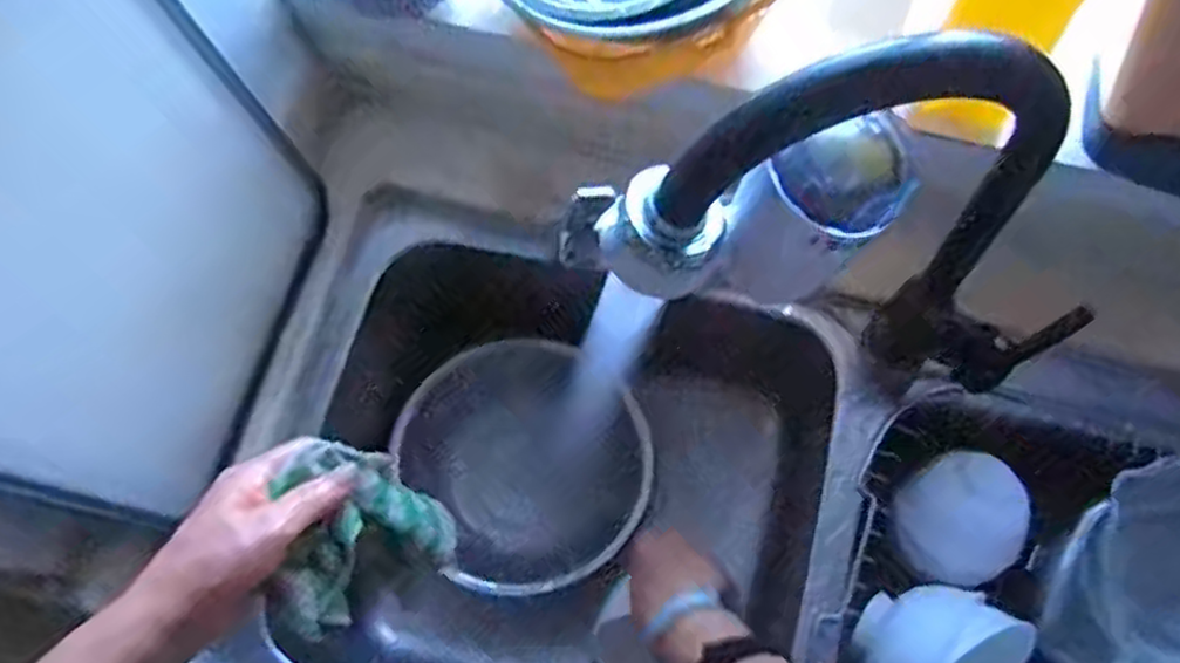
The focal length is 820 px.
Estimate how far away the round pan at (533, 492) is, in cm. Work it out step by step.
Edges: (390, 459), (655, 459)
Physical size ≈ 23.8 cm
Apparent size = 655 - 390 = 265 px
Depth = focal length * physical size / apparent size = 820 * 23.8 / 265 = 73.6 cm
